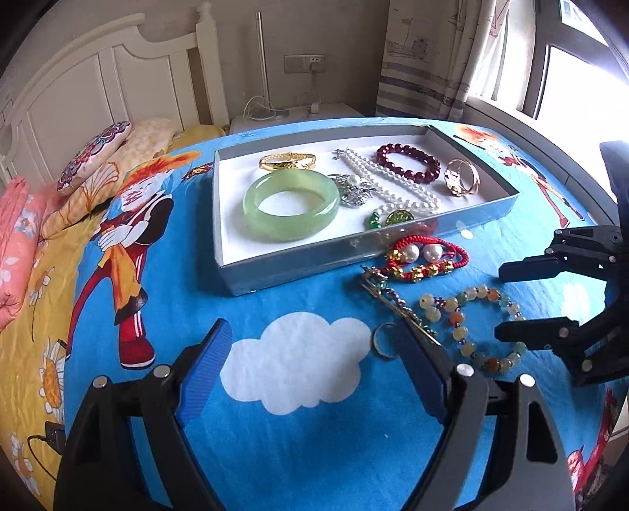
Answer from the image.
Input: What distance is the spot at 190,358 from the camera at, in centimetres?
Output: Roughly 7.9 cm.
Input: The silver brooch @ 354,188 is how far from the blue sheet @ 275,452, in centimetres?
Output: Roughly 20.7 cm.
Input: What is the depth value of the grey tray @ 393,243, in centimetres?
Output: Roughly 16.1 cm.
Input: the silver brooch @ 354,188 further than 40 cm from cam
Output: No.
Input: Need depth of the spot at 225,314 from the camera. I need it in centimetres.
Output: Roughly 14.5 cm.
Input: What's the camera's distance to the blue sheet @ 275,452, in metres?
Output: Roughly 0.093 m.
